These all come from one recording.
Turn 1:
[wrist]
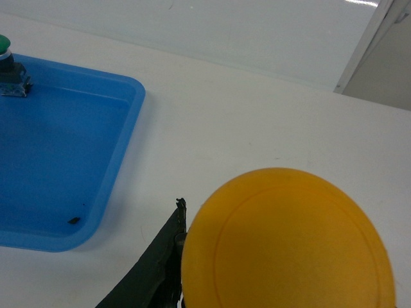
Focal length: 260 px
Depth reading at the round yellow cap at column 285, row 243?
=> Approx. 66 millimeters.
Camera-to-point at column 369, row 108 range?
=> Approx. 502 millimeters.
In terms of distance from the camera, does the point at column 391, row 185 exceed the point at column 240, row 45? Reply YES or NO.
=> NO.
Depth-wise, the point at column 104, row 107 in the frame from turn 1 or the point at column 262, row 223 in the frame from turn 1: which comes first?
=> The point at column 262, row 223 in the frame from turn 1.
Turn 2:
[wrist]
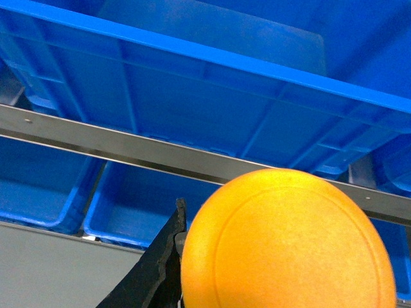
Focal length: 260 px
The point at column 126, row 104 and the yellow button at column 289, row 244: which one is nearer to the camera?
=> The yellow button at column 289, row 244.
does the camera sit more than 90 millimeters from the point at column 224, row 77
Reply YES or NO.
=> YES.
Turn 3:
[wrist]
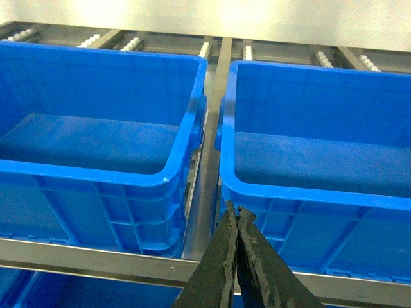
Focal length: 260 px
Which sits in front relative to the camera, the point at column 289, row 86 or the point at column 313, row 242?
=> The point at column 313, row 242.
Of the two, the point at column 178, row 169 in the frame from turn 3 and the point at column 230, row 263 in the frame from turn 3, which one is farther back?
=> The point at column 178, row 169 in the frame from turn 3.
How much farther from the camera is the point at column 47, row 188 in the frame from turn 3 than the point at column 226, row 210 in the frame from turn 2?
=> 196 millimeters.
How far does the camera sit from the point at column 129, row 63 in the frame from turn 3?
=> Approx. 484 millimeters.
